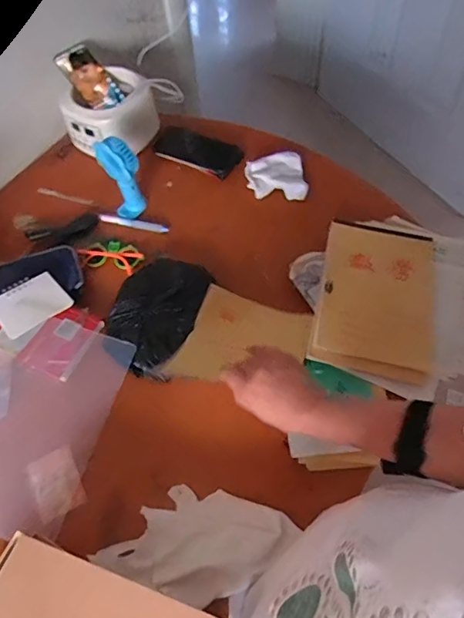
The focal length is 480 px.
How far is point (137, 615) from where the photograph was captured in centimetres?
48.4

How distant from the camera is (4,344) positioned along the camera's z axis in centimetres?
70.6

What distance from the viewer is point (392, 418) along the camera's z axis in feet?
1.598

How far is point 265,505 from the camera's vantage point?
2.045 feet

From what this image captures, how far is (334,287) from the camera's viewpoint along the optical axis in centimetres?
74.2

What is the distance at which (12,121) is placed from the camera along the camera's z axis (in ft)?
3.416

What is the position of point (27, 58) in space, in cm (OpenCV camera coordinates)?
(-43.2, -52.8, 101.8)

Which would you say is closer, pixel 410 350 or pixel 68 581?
pixel 68 581

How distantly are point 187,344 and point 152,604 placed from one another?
334 millimetres

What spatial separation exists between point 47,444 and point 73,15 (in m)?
0.844

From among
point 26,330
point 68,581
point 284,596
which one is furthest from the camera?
point 26,330

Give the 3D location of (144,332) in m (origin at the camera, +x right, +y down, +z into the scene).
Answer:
(-0.131, 0.035, 0.721)

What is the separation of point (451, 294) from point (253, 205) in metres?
0.370

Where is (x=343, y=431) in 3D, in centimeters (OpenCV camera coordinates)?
(11.4, 12.5, 49.2)

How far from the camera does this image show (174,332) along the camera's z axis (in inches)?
28.13

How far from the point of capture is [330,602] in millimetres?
336

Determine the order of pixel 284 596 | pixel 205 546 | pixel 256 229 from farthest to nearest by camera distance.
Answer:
pixel 256 229 > pixel 205 546 > pixel 284 596

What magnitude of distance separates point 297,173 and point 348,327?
32.6 cm

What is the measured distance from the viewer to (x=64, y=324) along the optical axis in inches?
28.58

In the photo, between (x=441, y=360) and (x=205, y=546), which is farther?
(x=441, y=360)

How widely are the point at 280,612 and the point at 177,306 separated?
1.434ft

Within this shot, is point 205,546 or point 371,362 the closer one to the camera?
point 205,546

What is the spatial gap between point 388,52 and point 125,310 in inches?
56.17
